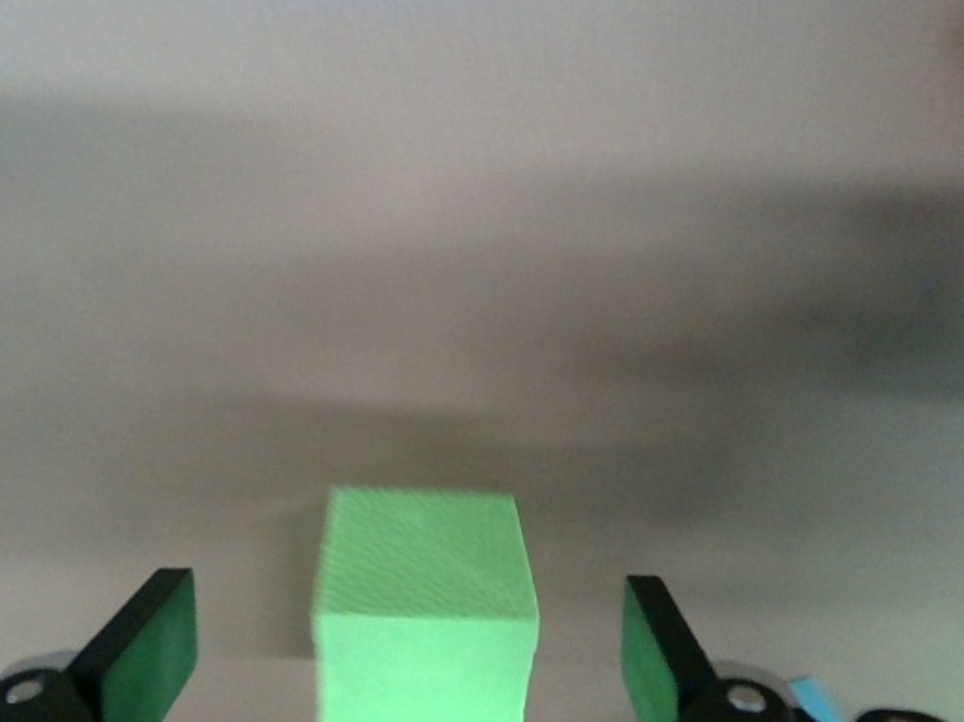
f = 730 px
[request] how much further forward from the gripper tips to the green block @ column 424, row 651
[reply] Around 0.2in forward.
